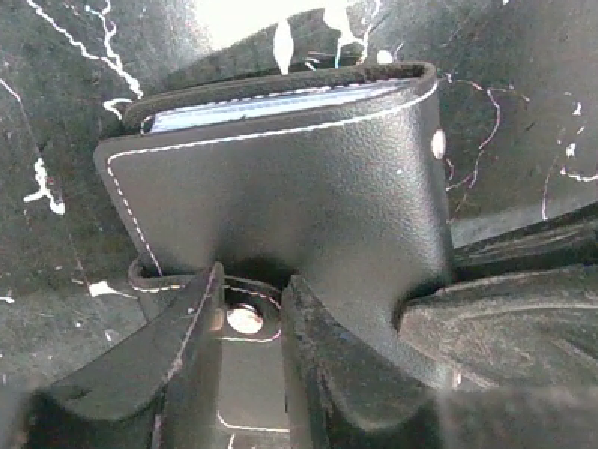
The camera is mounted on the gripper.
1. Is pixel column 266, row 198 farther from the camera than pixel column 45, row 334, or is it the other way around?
Pixel column 45, row 334 is the more distant one.
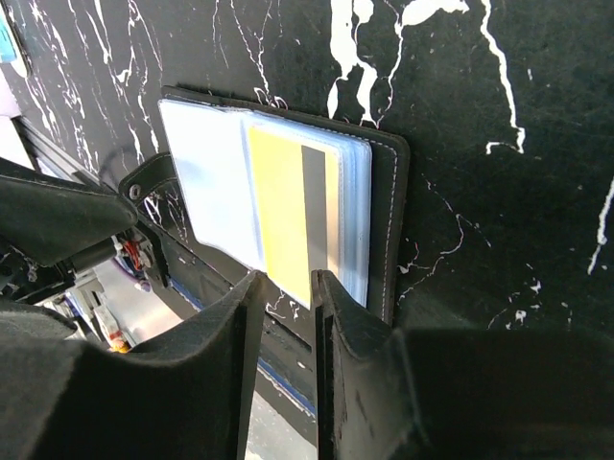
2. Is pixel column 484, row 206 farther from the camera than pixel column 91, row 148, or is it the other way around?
Pixel column 91, row 148 is the more distant one.
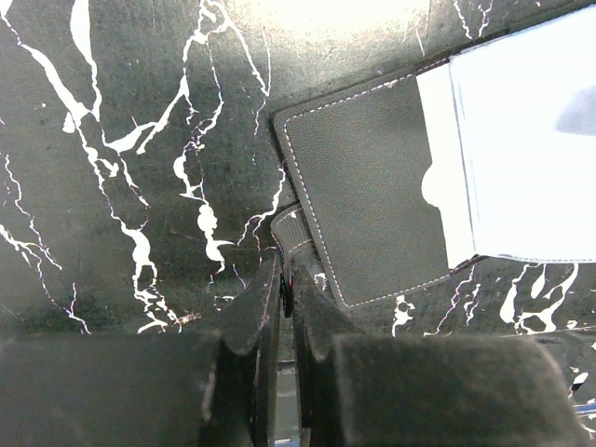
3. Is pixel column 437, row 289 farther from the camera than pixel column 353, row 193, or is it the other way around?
Pixel column 437, row 289 is the more distant one.
